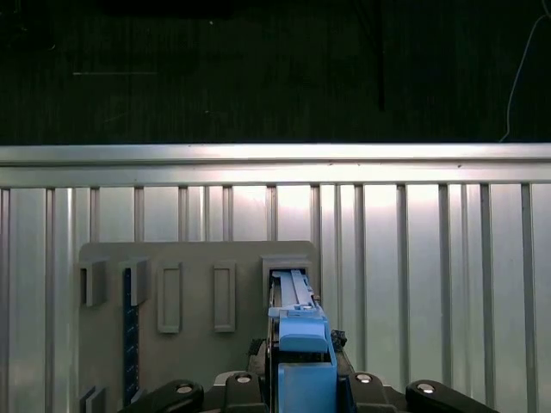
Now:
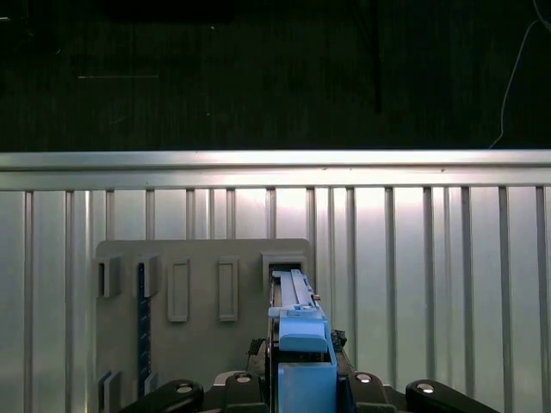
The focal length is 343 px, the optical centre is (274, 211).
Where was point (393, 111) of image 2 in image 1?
[397, 108]
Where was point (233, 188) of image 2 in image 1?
[230, 186]
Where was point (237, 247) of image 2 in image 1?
[234, 250]
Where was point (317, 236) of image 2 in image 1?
[322, 238]
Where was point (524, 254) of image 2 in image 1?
[550, 257]
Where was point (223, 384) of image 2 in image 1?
on the gripper
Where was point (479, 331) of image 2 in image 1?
[501, 342]
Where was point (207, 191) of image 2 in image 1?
[201, 189]
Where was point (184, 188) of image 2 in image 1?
[176, 186]
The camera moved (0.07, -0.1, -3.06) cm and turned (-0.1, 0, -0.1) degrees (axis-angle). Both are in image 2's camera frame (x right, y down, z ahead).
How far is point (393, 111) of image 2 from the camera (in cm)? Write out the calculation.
In image 1: (397, 108)
Lens distortion: small
Without the rotation = (397, 108) rotated by (0.1, 0, 0.1) degrees = (397, 108)
Shift in x = 397 - 393 = 4 px, too small to triangulate
Depth by eye ≈ 117.6 cm
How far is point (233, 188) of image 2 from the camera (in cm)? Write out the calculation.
In image 1: (230, 186)
Lens distortion: small
Without the rotation = (230, 186) rotated by (0.1, 0, 0.1) degrees = (230, 185)
Shift in x = 230 - 233 = -3 px, too small to triangulate
Depth by eye ≈ 33.8 cm
